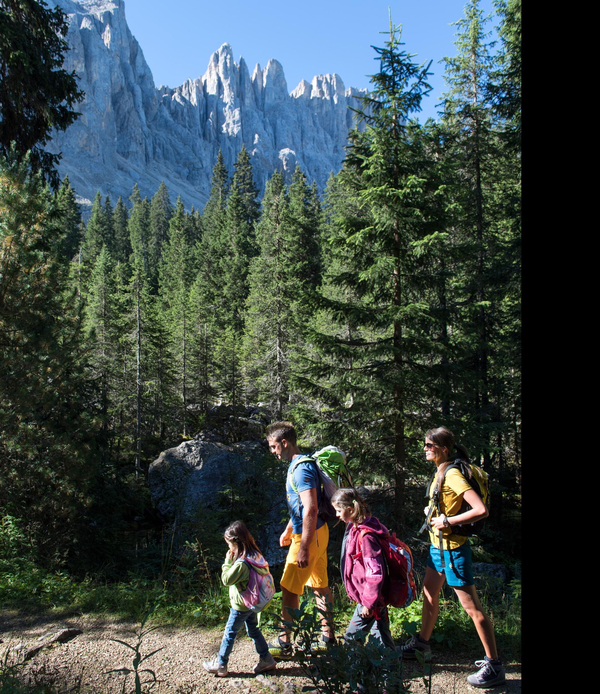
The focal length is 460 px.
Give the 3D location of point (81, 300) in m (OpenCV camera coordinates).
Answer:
(-4.30, -0.92, 9.03)

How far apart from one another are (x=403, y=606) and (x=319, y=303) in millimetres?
5885

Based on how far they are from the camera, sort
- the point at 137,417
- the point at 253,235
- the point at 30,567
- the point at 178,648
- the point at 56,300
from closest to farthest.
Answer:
the point at 178,648, the point at 30,567, the point at 56,300, the point at 137,417, the point at 253,235

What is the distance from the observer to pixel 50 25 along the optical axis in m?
8.98

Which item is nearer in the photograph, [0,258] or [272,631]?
[272,631]

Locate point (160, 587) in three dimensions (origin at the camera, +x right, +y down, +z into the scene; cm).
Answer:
(-156, 270, 514)

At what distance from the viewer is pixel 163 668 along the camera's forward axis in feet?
11.8

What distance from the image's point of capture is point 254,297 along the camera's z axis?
849 inches

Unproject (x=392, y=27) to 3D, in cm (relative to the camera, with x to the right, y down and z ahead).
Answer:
(169, -584, 839)

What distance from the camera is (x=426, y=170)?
8.71m

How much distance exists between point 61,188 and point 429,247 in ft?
178

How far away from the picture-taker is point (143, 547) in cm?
1076

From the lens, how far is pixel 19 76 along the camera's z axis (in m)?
8.06

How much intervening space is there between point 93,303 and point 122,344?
4750mm

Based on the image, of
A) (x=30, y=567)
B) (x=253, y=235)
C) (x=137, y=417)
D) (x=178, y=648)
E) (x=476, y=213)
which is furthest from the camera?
(x=253, y=235)

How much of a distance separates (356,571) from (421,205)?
702 cm

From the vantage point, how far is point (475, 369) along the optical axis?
51.7 feet

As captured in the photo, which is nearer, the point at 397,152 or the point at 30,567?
the point at 30,567

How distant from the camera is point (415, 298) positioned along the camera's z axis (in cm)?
889

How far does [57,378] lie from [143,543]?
20.9 feet

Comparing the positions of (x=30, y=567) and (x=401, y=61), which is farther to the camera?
(x=401, y=61)

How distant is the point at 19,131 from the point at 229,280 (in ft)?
69.9

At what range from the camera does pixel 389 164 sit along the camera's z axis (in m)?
8.51
